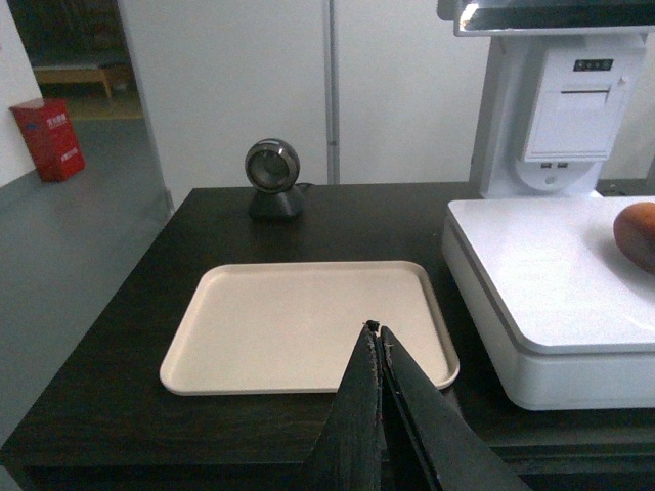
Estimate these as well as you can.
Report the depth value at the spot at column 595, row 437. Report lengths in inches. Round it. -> Looks like 14in.
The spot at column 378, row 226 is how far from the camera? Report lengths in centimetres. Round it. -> 69cm or so.
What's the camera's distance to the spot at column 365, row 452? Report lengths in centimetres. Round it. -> Roughly 6cm from the viewpoint.
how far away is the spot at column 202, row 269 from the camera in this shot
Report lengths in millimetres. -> The camera is 590mm from the spot at column 202, row 269.
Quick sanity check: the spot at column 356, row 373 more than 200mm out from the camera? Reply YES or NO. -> NO.
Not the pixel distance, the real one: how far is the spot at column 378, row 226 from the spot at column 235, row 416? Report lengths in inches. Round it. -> ~16in
